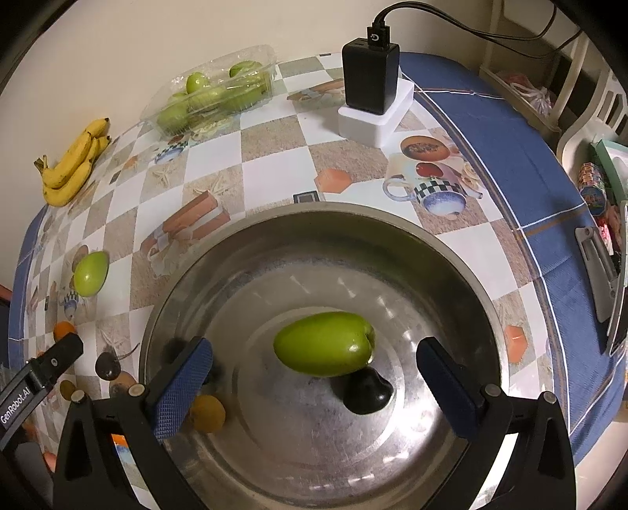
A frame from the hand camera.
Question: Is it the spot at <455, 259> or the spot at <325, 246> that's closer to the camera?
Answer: spot at <455, 259>

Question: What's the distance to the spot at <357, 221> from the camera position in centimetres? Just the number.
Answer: 14.5

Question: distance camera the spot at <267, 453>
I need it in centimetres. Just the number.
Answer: 12.7

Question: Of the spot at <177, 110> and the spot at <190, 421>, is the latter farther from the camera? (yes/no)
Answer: No

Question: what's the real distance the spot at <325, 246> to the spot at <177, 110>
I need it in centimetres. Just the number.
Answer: 25.4

